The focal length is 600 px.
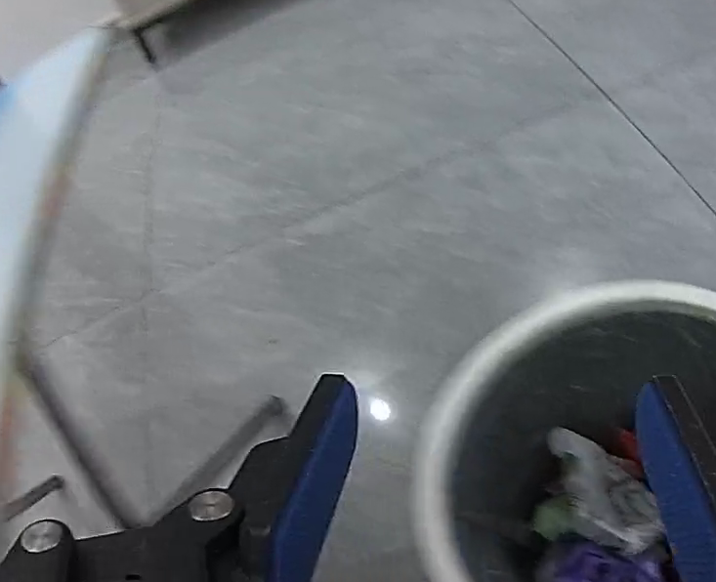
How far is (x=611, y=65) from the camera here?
34.15 inches

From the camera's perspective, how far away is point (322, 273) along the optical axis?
2.696 feet

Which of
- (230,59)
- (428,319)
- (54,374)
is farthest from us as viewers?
(230,59)

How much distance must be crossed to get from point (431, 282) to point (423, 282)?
0.034ft

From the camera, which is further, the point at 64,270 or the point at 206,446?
the point at 64,270

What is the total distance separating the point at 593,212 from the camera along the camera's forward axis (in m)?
0.71

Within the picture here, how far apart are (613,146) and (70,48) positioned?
0.69 metres

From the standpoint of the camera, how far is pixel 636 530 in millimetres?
386

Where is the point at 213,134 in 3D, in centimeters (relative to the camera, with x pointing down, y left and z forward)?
(-30.0, 29.6, 115.2)

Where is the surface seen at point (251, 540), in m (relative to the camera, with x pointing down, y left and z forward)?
(0.035, 0.016, 0.079)

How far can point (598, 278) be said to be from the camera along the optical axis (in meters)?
0.66

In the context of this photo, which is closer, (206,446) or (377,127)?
(206,446)

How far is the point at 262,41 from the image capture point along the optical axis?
1.33m

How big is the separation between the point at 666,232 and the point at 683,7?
564 mm

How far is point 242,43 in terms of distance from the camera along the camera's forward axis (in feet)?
4.48

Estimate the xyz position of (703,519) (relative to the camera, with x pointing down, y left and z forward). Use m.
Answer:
(0.034, -0.047, 0.071)

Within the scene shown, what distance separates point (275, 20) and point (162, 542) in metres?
1.48

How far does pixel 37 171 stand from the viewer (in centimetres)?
29.7

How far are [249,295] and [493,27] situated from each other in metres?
0.67

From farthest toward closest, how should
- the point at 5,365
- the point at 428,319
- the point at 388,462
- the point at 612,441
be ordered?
the point at 428,319 > the point at 388,462 > the point at 612,441 > the point at 5,365

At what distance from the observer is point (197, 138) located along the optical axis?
3.827ft

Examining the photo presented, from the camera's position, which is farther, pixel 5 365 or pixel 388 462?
pixel 388 462

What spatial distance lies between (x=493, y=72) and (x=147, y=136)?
0.76m
